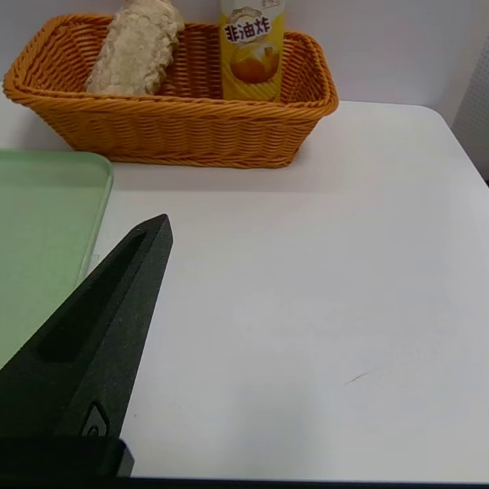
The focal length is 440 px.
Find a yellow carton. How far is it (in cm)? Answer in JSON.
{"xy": [243, 68], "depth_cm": 43.0}
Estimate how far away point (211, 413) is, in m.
0.28
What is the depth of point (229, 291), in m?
0.35
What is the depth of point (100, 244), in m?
0.37
